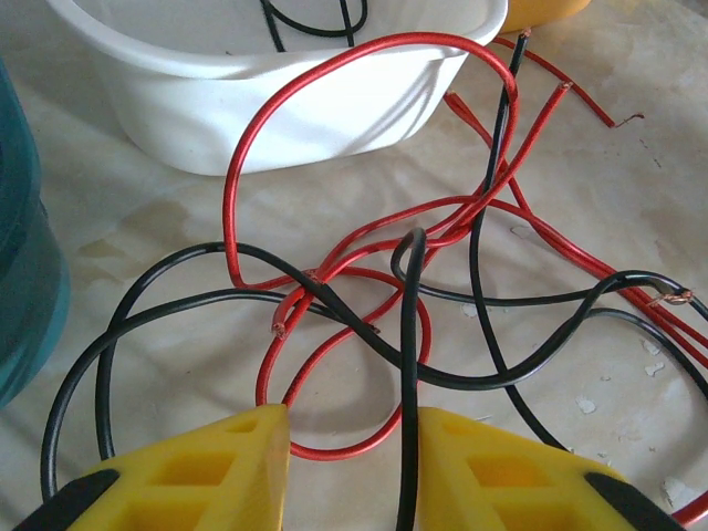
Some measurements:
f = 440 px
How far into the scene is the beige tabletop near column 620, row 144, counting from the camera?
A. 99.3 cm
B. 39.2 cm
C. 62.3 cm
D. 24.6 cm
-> D.
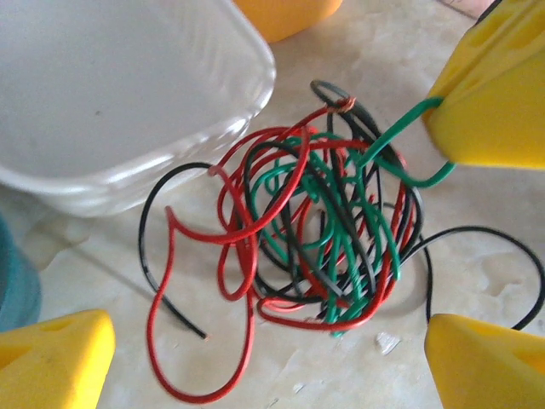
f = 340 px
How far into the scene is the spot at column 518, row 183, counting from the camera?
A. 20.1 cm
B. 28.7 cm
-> B.
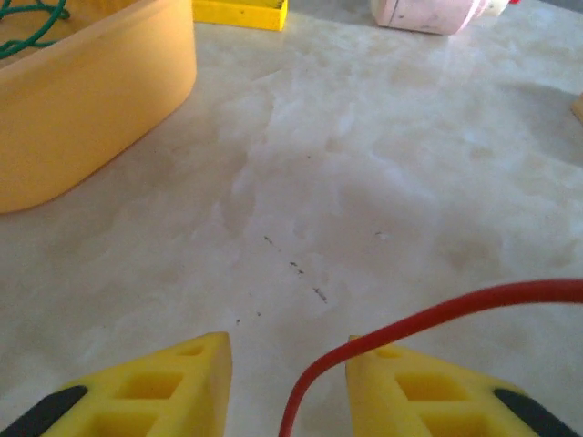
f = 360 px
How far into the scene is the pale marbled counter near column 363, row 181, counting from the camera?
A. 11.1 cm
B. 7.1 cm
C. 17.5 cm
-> C.
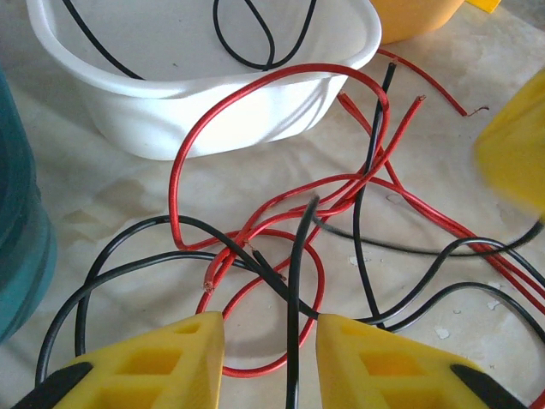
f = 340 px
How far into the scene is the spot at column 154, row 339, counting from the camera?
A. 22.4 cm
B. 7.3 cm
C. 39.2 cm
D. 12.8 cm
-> B.
